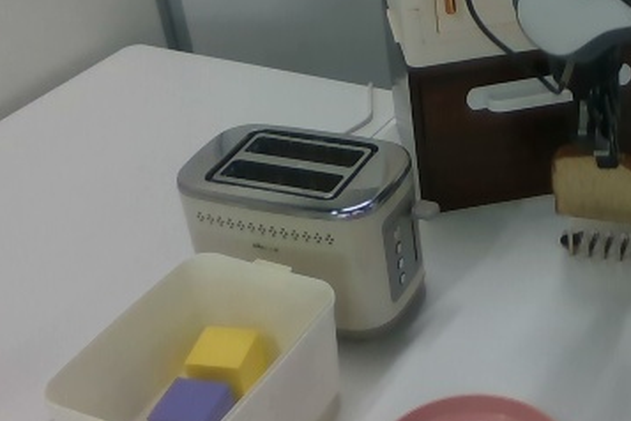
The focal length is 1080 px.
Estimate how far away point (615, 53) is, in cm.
108.1
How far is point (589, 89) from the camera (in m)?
1.09
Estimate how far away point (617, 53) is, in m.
1.09
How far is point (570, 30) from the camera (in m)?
0.90
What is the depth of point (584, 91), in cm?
109.3
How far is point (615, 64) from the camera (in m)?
1.09
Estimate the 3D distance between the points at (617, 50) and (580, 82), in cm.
4.9
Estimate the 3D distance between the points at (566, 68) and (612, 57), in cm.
4.7
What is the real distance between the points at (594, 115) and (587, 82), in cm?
4.2
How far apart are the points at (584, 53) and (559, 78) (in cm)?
18.3
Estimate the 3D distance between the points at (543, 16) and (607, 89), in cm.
25.6
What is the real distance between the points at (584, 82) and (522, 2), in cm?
19.4
